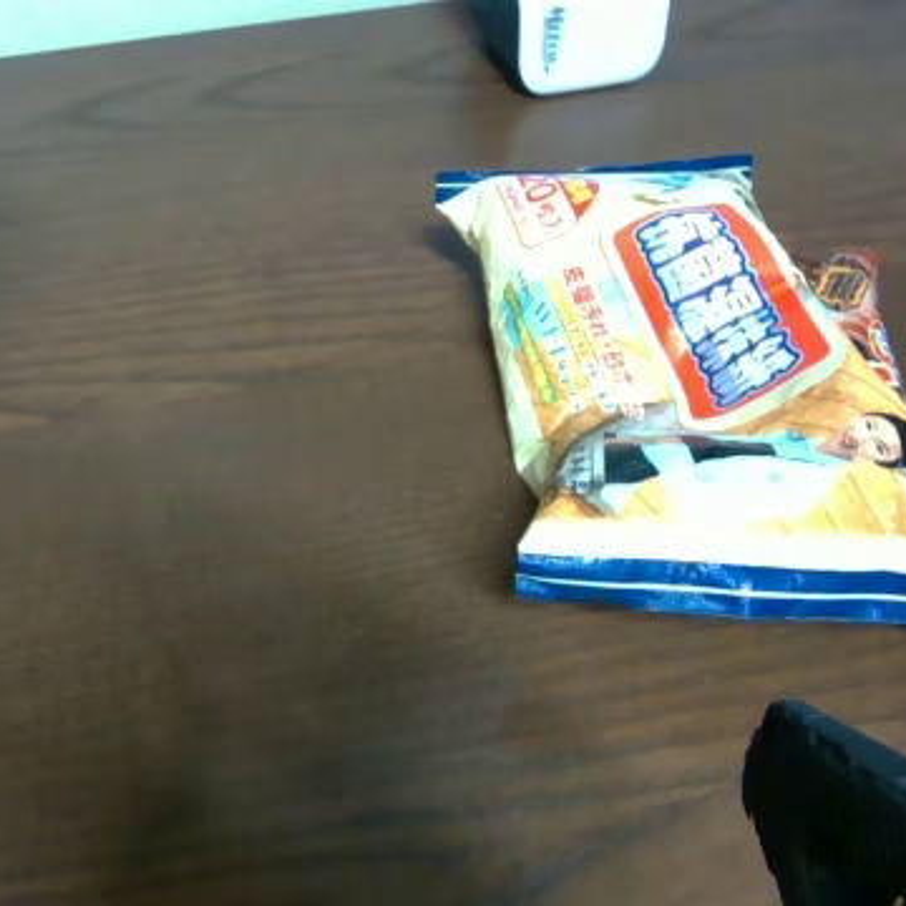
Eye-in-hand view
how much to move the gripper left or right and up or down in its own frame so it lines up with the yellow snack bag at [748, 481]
To line the gripper up with the yellow snack bag at [748, 481] in its own frame, it should move 10.3 cm right and 2.6 cm down.
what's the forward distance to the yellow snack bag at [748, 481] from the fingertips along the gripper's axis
The yellow snack bag at [748, 481]: 11.4 cm.
